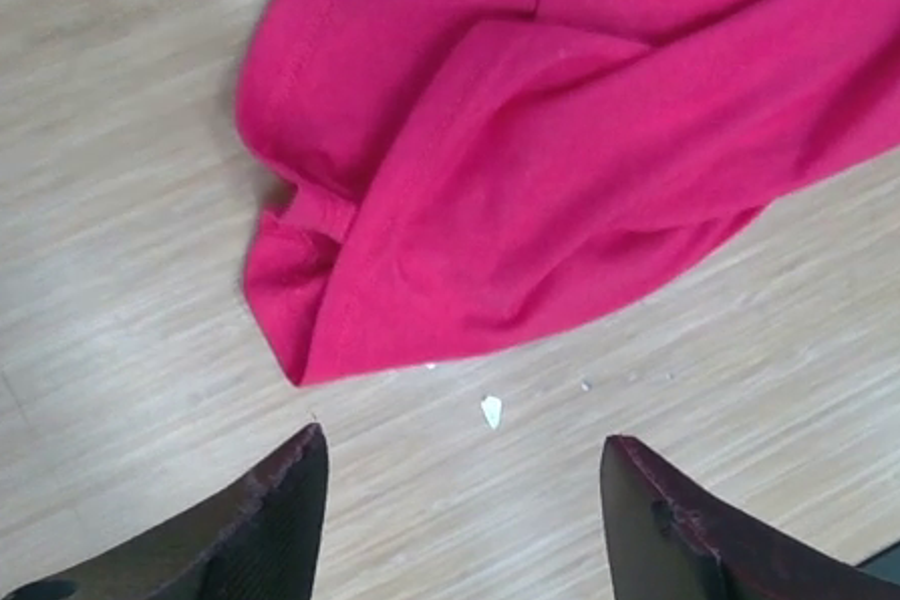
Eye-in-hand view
how far forward along the gripper's pointing direction is the cloth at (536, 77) relative to the finger tips
Tell me briefly.
=> About 192 millimeters.
Give me the side offset to the cloth, measured from the fingertips. Tell me briefly.
=> For the cloth: 24 millimeters to the right.
